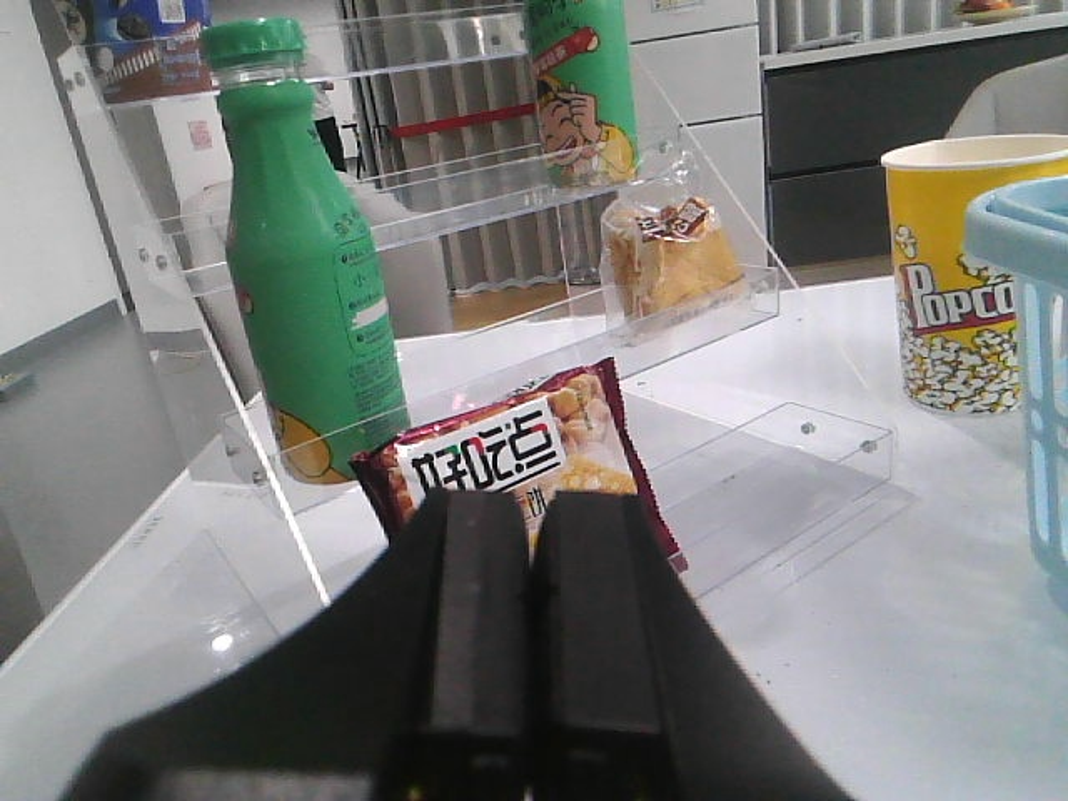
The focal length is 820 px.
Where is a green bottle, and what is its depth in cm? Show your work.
Pixel: (309, 284)
Edge pixels: (227, 268), (369, 228)
Apparent size = sqrt((369 - 227)**2 + (268 - 228)**2) = 148 px
Real size ~ 6.4 cm
Depth = focal length * real size / apparent size = 820 * 6.4 / 148 = 35.5 cm
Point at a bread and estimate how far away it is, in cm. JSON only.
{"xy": [671, 254], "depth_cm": 50.2}
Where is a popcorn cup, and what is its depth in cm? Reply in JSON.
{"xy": [968, 276], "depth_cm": 53.6}
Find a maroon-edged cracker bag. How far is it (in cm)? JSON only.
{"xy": [519, 453], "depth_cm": 37.8}
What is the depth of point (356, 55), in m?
0.496
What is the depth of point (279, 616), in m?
0.469
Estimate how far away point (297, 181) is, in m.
0.352
